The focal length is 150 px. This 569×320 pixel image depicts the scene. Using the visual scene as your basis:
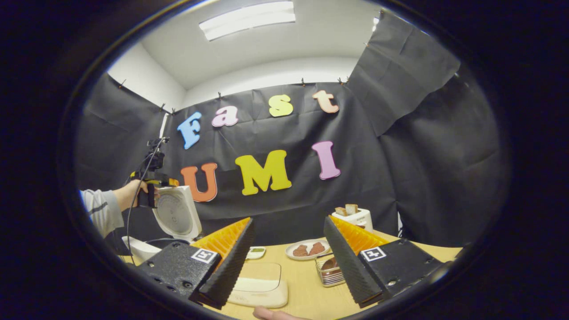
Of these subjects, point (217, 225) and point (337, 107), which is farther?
point (337, 107)

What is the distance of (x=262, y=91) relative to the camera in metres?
1.154

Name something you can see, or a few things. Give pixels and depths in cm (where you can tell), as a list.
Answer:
- rice cooker (175, 218): 39.6 cm
- small white dish (256, 252): 57.0 cm
- pale board (260, 284)
- table (306, 284)

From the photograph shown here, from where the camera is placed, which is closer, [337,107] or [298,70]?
[337,107]

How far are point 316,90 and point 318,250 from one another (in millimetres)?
1401

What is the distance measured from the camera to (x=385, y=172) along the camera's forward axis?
92.8 centimetres

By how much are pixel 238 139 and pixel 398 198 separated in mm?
1342

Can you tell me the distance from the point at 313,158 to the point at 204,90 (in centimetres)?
207.8

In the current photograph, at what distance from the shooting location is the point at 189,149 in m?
0.978

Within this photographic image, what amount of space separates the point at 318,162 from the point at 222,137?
76.4 centimetres

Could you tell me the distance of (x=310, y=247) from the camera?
563 mm

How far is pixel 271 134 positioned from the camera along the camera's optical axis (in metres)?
1.036

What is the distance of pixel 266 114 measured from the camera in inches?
42.61

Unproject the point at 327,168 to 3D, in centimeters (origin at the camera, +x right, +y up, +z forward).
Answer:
(30.0, -4.3, 101.6)

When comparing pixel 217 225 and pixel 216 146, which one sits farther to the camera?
pixel 216 146

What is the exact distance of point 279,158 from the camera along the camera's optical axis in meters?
1.016

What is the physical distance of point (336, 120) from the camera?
3.599ft

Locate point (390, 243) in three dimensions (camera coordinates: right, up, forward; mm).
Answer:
(75, -65, 65)
